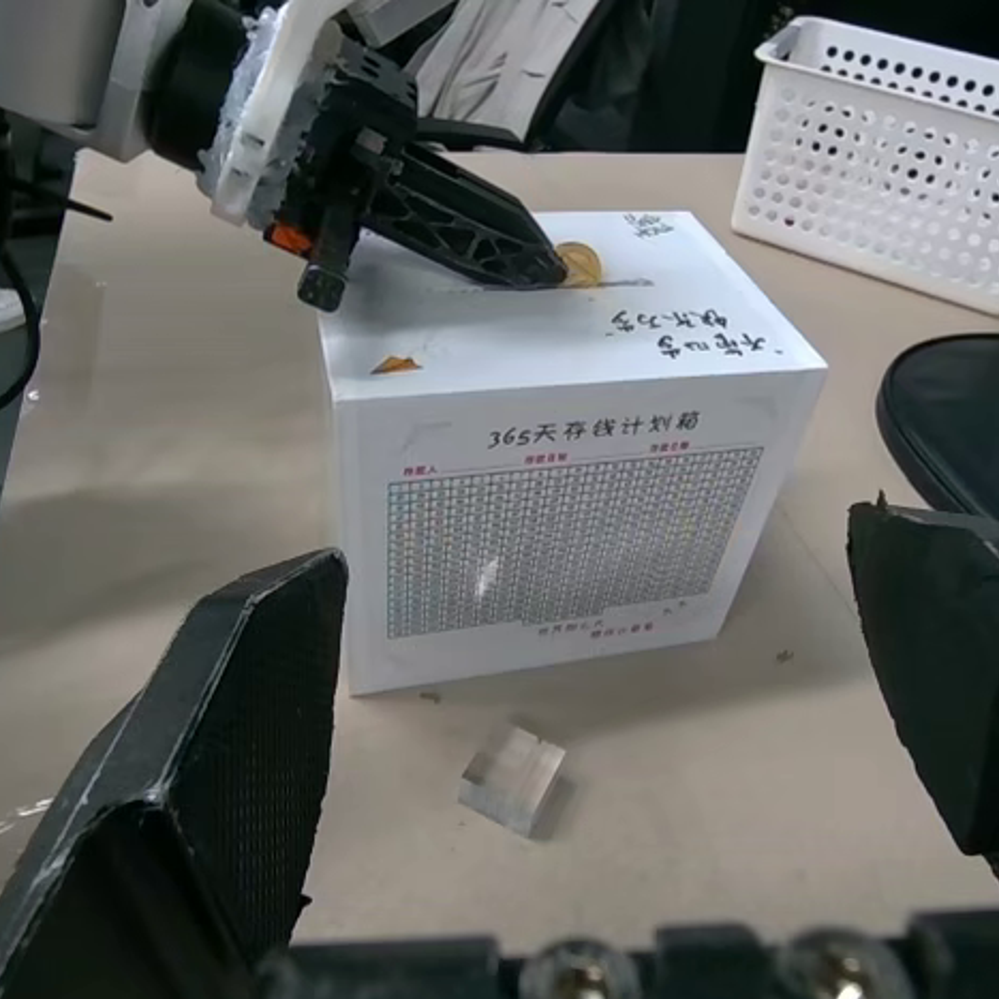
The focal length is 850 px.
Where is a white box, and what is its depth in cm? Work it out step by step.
Location: (559, 486)
Edge pixels: (337, 462), (802, 429)
Size in pixels = √((802 − 337)² + (462 − 429)²) = 466 px
Actual size ≈ 16.0 cm
Depth = focal length × actual size / size in pixels = 850 × 16.0 / 466 = 29.2 cm
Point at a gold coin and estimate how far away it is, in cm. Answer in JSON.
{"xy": [585, 266], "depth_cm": 31.9}
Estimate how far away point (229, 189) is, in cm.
23.9
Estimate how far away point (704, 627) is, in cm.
35.3
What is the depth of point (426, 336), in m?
0.271
